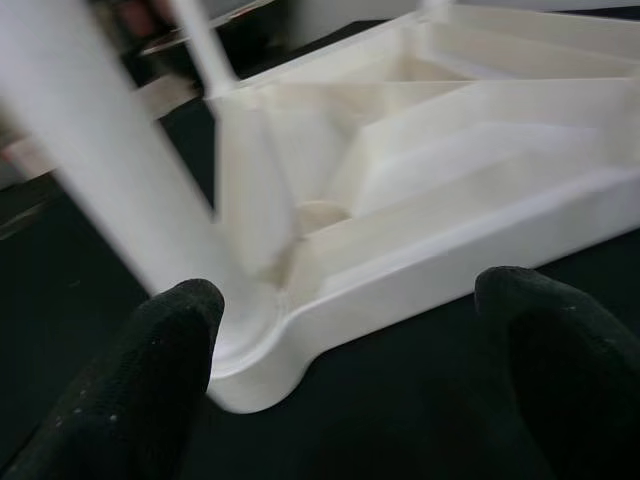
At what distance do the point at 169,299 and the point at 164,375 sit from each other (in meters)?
0.018

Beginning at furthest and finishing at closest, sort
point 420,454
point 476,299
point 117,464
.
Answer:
point 420,454
point 476,299
point 117,464

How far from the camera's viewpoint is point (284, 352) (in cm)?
18.9

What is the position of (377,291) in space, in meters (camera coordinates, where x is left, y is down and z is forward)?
(-0.026, 0.025, 0.194)

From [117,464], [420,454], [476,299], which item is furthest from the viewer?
[420,454]

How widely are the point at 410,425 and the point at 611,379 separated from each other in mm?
124

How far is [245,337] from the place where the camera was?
180mm

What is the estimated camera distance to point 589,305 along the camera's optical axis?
0.073 m

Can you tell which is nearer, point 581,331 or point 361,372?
point 581,331

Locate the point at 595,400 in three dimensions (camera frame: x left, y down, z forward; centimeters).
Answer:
(-4.3, 2.5, 6.4)

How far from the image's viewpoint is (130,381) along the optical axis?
63 mm

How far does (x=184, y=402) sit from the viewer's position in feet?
0.246

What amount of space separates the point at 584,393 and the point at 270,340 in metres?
0.137

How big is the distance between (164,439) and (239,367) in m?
0.115

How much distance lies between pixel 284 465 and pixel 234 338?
5.7cm

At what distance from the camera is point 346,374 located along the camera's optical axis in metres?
0.196

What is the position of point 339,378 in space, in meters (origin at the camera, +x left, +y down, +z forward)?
(-0.008, 0.067, 0.195)

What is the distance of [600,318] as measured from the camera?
0.069 m

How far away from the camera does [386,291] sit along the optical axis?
7.68 inches

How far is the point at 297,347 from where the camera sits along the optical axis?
0.196 meters

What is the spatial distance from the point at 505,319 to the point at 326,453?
0.386 feet

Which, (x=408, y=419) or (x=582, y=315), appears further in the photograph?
(x=408, y=419)

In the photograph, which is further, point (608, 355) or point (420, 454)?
point (420, 454)
